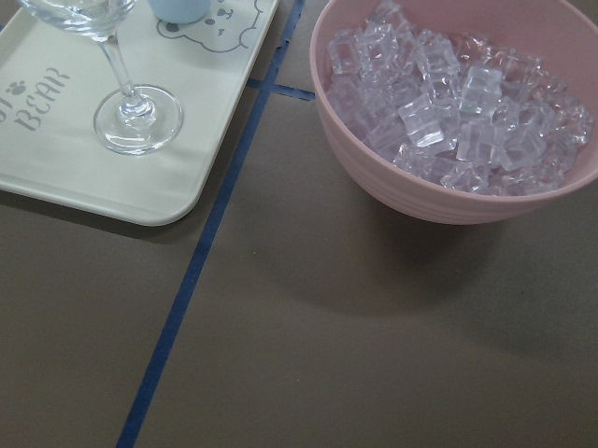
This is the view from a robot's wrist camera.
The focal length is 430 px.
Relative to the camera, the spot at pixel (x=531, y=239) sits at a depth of 32 cm.
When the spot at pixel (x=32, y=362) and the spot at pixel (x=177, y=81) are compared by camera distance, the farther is the spot at pixel (x=177, y=81).
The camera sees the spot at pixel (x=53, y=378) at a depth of 27 cm.
